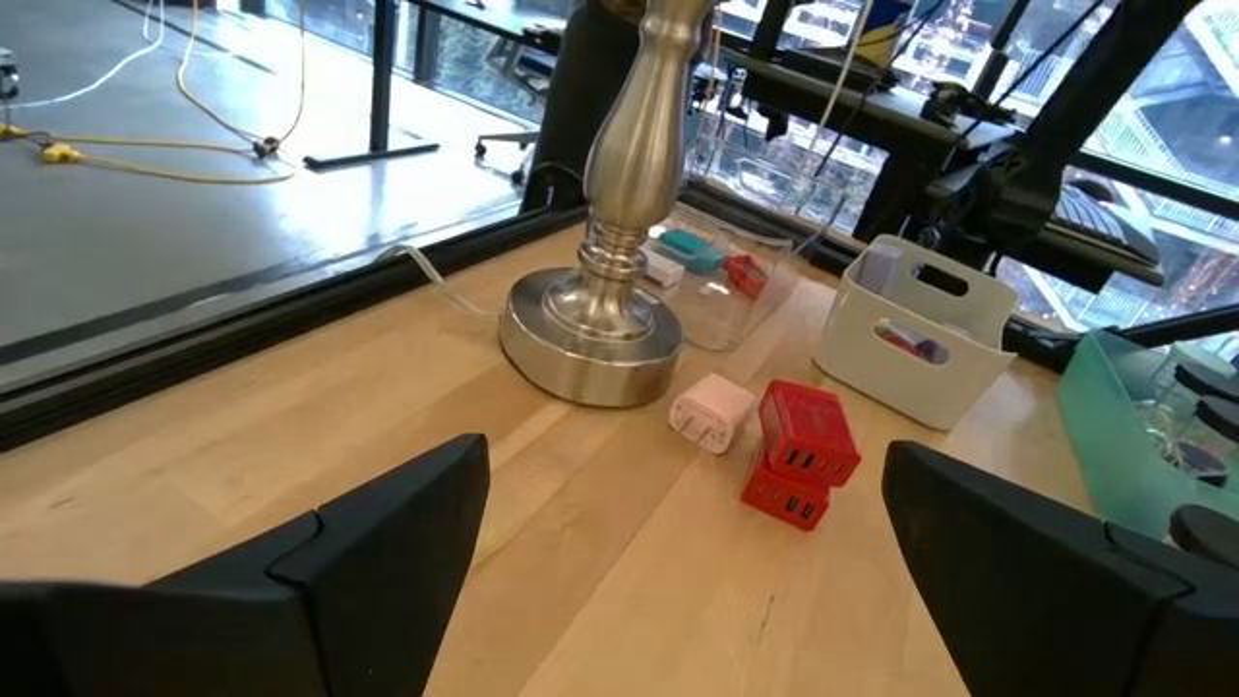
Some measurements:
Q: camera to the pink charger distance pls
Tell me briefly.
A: 39.4 cm from the camera.
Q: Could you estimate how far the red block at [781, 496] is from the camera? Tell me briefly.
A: 35.9 cm from the camera.
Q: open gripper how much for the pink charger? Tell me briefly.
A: About 4.2 cm across.
